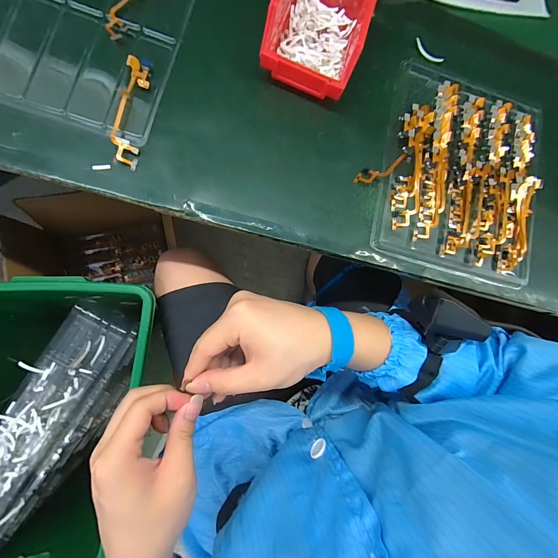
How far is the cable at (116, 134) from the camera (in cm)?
32.7
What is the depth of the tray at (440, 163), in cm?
39.1
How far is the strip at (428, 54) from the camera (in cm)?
41.3
